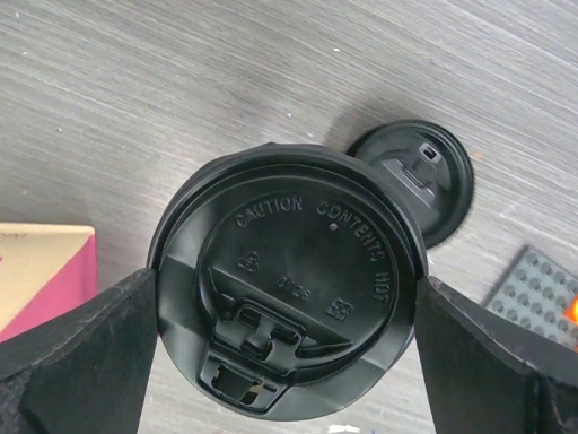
> Do you know how far the fingertips are from the black lid seen at (287, 251)? Report lengths in cm.
1.3 centimetres.
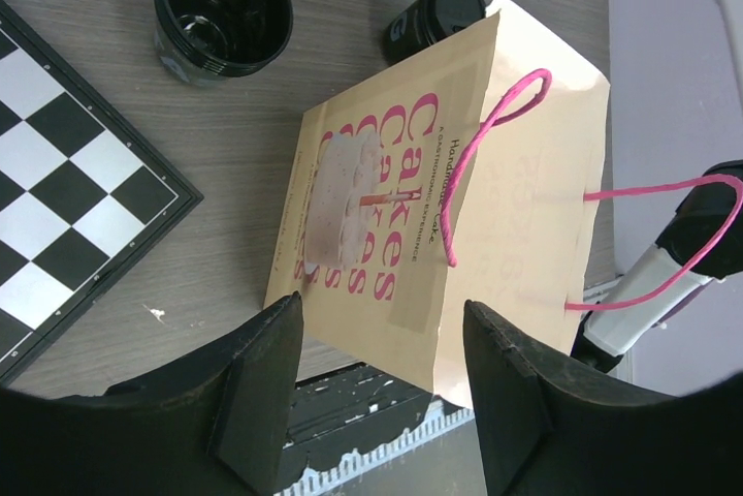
> Do you know how far the fingertips are from the cup seen at (220, 36)?
A. 34.1 centimetres
B. 21.1 centimetres
A
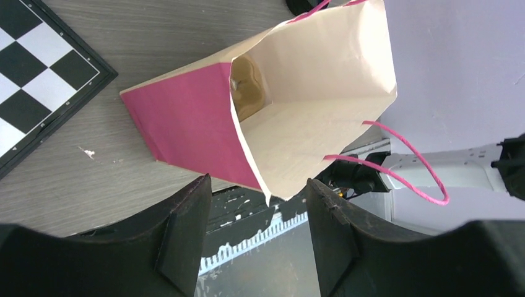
> Do you know how far the fingertips are from the paper bag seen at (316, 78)?
A. 12.4 centimetres
B. 26.7 centimetres
B
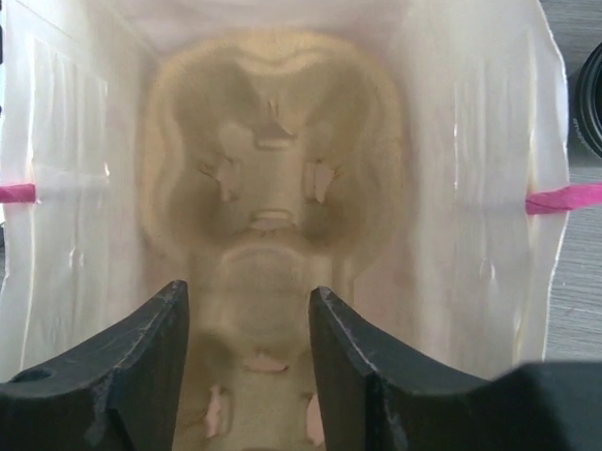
> Do you know how far the fingertips are from the brown cup carrier?
A. 18.2 centimetres
B. 11.2 centimetres
C. 6.9 centimetres
D. 4.2 centimetres
C
